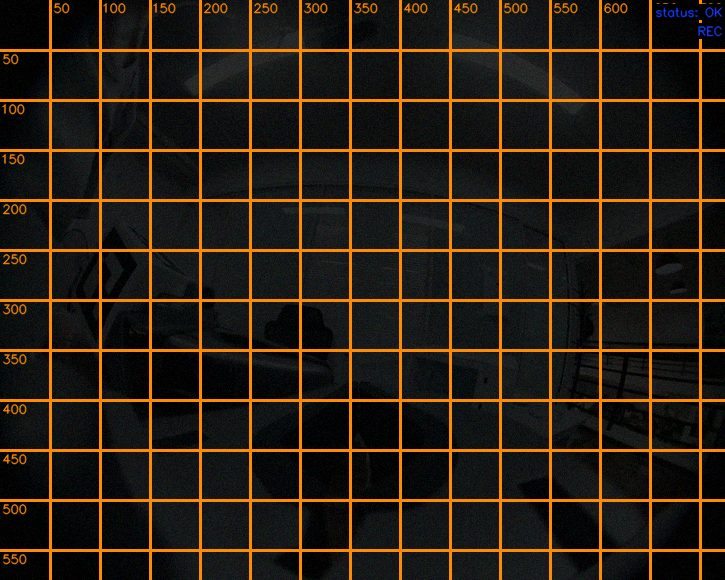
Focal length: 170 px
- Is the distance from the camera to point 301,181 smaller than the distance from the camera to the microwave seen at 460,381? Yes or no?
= No
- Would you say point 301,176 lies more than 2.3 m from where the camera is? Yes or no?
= No
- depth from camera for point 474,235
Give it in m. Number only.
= 1.42
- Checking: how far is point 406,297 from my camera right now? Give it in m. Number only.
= 1.38
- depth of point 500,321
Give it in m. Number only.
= 1.32
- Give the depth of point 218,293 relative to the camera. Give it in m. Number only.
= 1.44
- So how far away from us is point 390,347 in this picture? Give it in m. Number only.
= 1.33
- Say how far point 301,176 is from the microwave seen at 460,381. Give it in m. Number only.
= 2.21
